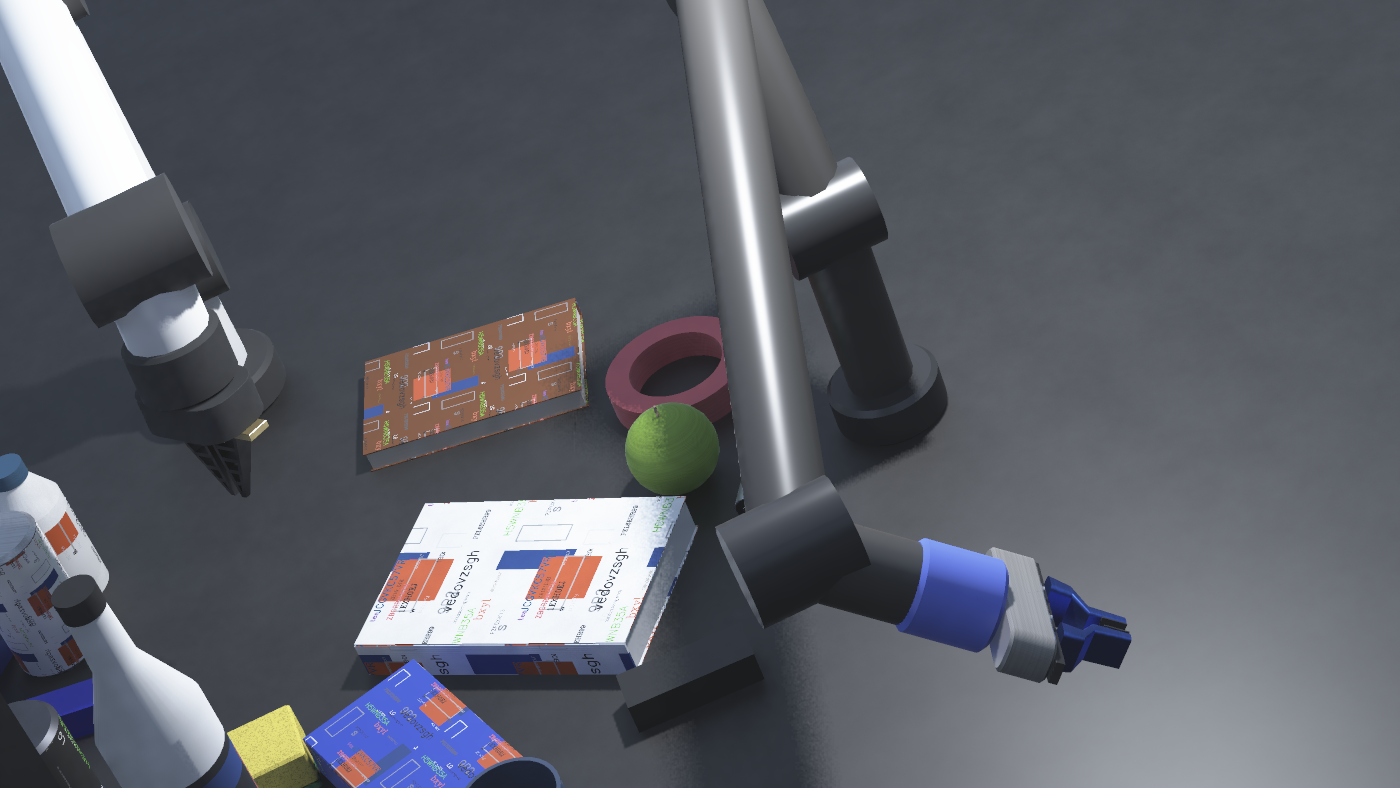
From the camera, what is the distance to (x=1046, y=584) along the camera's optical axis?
184.9 centimetres

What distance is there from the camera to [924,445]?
2.28 m

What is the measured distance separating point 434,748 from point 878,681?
30.9 cm

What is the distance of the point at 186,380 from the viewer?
2.20m

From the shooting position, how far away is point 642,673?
215.2 centimetres

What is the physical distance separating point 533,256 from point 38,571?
0.52 meters

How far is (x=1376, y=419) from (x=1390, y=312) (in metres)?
0.12

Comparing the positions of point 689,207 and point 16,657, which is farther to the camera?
point 689,207

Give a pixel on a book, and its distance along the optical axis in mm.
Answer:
(474, 385), 2486 mm

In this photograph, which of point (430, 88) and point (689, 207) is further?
point (430, 88)

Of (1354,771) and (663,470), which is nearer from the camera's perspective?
(1354,771)

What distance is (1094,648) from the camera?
181.5cm

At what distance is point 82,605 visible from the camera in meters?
1.95

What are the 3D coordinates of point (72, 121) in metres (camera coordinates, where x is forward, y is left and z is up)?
(2.230, 0.449, 0.195)

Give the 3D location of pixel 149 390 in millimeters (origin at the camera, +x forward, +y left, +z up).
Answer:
(2210, 390, 2)

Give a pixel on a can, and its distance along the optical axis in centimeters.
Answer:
(31, 599), 234.9 centimeters

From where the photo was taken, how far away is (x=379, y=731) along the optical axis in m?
2.17

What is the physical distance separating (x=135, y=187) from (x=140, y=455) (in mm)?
470

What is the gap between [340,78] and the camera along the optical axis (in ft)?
9.75
